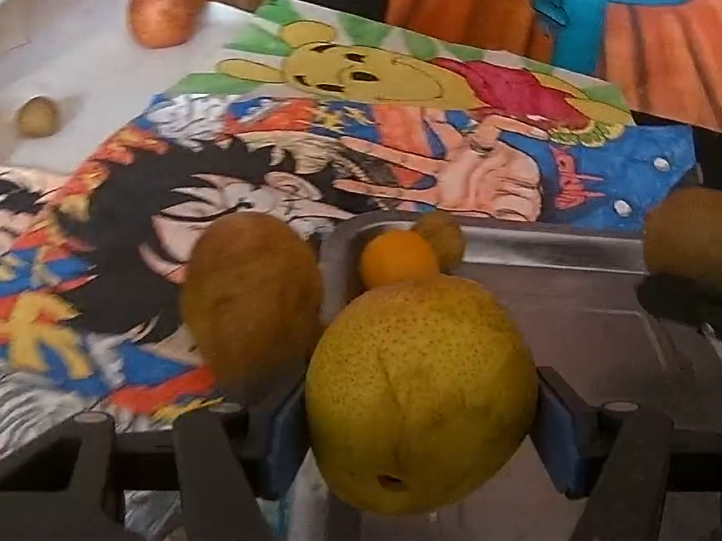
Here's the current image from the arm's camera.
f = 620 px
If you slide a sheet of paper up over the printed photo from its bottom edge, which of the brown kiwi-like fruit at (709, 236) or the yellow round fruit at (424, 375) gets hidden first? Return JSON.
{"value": "the yellow round fruit"}

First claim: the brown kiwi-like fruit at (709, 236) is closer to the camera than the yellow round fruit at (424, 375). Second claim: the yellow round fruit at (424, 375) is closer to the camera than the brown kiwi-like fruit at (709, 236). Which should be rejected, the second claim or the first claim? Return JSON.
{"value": "the first claim"}

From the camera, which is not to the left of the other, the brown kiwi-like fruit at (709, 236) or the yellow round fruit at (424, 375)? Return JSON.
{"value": "the brown kiwi-like fruit"}

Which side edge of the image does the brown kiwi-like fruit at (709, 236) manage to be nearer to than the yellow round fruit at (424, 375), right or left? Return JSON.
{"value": "right"}

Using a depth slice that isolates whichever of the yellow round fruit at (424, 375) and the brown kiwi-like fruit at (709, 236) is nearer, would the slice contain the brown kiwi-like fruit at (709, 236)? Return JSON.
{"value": "no"}

